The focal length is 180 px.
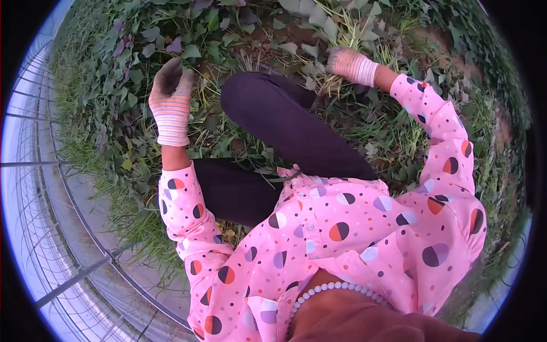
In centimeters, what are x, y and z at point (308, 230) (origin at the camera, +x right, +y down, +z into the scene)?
(6.1, 9.6, 26.0)

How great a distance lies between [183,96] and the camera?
229mm

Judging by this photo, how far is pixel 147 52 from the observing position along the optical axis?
435 millimetres

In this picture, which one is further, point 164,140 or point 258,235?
point 258,235

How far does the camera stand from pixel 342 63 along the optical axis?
0.337 metres

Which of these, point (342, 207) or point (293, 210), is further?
point (293, 210)

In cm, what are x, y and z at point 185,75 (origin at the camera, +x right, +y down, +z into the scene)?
(-13.5, -14.9, 22.7)

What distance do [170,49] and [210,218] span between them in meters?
0.589

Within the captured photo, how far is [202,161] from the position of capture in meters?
0.470

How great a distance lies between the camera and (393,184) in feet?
2.023

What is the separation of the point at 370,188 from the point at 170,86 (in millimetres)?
408

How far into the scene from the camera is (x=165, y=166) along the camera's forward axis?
0.264 m

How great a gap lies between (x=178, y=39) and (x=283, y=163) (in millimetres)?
630

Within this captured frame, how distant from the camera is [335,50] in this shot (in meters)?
0.349

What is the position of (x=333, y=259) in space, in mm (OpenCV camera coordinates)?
(68, 96, 160)

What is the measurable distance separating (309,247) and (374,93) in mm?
568

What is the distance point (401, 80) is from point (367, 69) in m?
0.091

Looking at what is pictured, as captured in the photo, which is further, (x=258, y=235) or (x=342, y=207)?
(x=258, y=235)

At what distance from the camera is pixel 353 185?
0.284 metres

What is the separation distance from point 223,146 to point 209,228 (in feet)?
1.177

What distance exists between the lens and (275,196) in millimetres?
527
